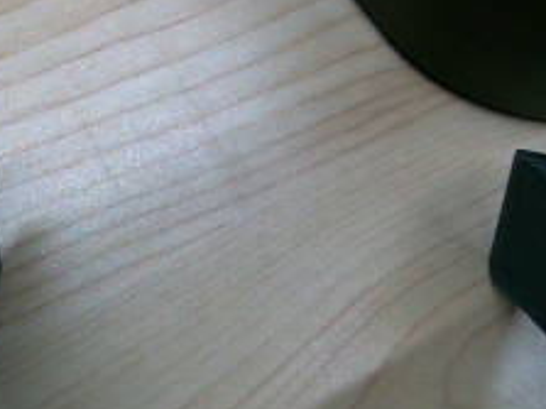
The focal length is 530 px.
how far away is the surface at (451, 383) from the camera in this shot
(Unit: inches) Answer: The surface at (451, 383) sits about 3.7 in away.
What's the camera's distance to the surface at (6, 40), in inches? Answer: 4.3 in.
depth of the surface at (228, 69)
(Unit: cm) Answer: Depth: 11.2 cm.
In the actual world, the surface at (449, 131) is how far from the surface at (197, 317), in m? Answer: Approximately 0.063 m.
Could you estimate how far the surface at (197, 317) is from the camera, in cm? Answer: Looks like 9.2 cm.
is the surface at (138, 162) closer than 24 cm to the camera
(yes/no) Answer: Yes.
